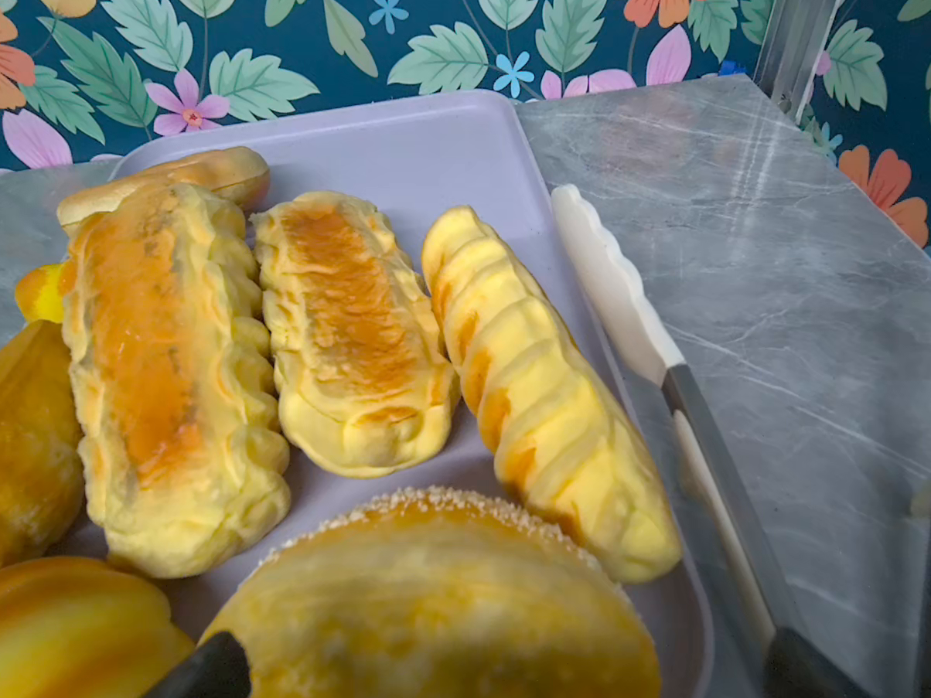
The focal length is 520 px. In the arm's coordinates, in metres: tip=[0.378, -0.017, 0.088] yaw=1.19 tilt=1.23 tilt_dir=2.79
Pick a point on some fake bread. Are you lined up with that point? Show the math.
Fake bread: at (364, 372)
Where the gripper would land if it went straight down: (501, 679)
Error right in the picture ≈ -0.048 m
Error up in the picture ≈ 0.094 m
Picture right, in the arm's axes = (cos(yaw), sin(yaw)) = (cos(1.19), sin(1.19)) = (0.372, 0.928)
Picture up, in the arm's axes = (-sin(yaw), cos(yaw)) = (-0.928, 0.372)
Move = error right × picture right + error up × picture up = -0.048 × (0.372, 0.928) + 0.094 × (-0.928, 0.372) = (-0.105, -0.010) m
Target = tip + move = (0.378, -0.017) + (-0.105, -0.010) = (0.273, -0.027) m
Distance to move = √((-0.105)² + (-0.010)²) = 0.105 m
Lined up (within 0.02 m)? 0.105 ≥ 0.02, so no
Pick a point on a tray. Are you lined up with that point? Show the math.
Tray: at (431, 154)
Where the gripper would land if it went straight down: (501, 679)
Error right in the picture ≈ -0.048 m
Error up in the picture ≈ 0.309 m
Picture right, in the arm's axes = (cos(yaw), sin(yaw)) = (cos(1.19), sin(1.19)) = (0.372, 0.928)
Picture up, in the arm's axes = (-sin(yaw), cos(yaw)) = (-0.928, 0.372)
Move = error right × picture right + error up × picture up = -0.048 × (0.372, 0.928) + 0.309 × (-0.928, 0.372) = (-0.305, 0.070) m
Target = tip + move = (0.378, -0.017) + (-0.305, 0.070) = (0.073, 0.053) m
Distance to move = √((-0.305)² + 0.070²) = 0.313 m
Lined up (within 0.02 m)? 0.313 ≥ 0.02, so no
